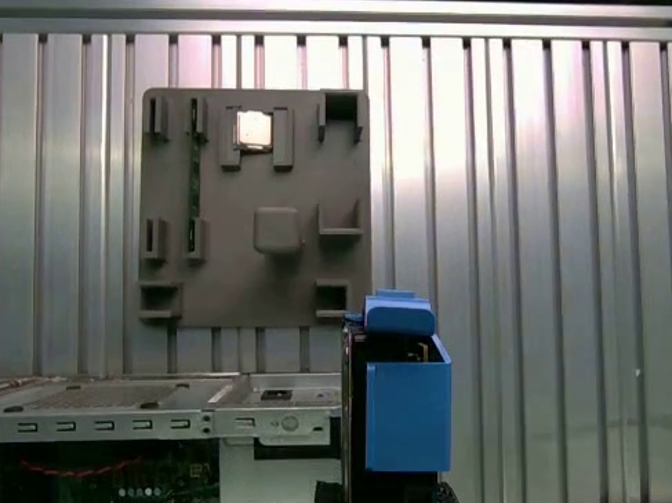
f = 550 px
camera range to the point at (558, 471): 49.2 centimeters
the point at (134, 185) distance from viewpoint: 50.4 centimeters
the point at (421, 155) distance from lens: 51.7 centimeters
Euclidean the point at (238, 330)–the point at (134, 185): 16.2 centimeters
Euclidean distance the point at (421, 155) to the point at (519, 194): 10.0 centimeters
